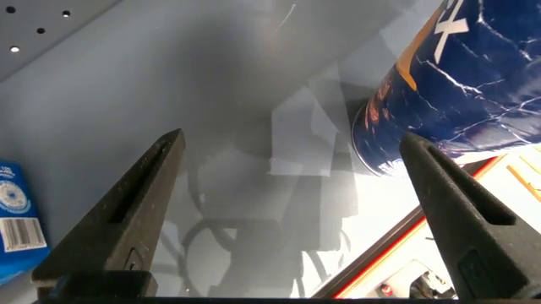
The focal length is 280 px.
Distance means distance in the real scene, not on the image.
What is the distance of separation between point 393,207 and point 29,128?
28.3cm

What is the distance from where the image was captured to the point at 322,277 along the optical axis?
18.8 centimetres

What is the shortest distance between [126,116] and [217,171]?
87mm

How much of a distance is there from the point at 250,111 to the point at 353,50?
0.09 m

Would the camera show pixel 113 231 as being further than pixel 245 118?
No

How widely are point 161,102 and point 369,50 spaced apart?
167 mm

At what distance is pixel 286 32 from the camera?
220mm

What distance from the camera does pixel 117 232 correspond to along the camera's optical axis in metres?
0.07

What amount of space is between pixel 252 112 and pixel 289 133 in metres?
0.03

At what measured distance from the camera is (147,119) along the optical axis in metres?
0.21

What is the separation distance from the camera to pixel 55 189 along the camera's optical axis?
0.21m

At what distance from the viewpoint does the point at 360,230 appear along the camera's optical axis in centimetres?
19.2

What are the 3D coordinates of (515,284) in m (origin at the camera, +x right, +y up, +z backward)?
(0.059, -0.031, -0.067)

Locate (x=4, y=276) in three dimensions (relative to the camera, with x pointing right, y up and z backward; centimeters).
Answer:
(-16.9, -7.6, -17.3)

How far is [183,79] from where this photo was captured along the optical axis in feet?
0.72

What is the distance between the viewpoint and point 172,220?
20.1 centimetres

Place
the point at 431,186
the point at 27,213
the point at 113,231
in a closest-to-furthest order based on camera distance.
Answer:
the point at 113,231 < the point at 431,186 < the point at 27,213

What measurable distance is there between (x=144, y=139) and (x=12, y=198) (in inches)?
3.64

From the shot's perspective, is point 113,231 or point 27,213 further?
point 27,213

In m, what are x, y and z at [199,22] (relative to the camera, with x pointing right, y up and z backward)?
(-0.059, 0.111, -0.228)

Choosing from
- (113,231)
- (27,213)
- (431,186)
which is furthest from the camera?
(27,213)

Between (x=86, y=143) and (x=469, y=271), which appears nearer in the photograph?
(x=469, y=271)

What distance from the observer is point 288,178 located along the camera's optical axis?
0.655 feet
